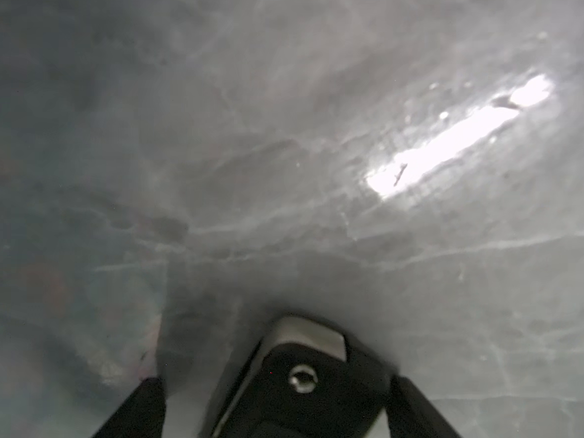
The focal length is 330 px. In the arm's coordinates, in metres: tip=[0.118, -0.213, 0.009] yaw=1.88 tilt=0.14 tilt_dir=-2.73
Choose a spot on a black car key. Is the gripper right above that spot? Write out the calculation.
Black car key: at (308, 398)
Going straight down, the gripper lands at: (281, 393)
Error right in the image ≈ 0.006 m
Error up in the image ≈ 0.014 m
Image right, in the arm's axes = (cos(yaw), sin(yaw)) = (cos(1.88), sin(1.88)) = (-0.304, 0.953)
Image up, in the arm's axes = (-sin(yaw), cos(yaw)) = (-0.953, -0.304)
Move = error right · image right + error up · image up = 0.006 · (-0.304, 0.953) + 0.014 · (-0.953, -0.304) = (-0.015, 0.001) m
Goal = tip + move = (0.118, -0.213) + (-0.015, 0.001) = (0.103, -0.212) m
Length of the move = √((-0.015)² + 0.001²) = 0.015 m
Lined up (within 0.02 m)? 0.015 < 0.02, so yes
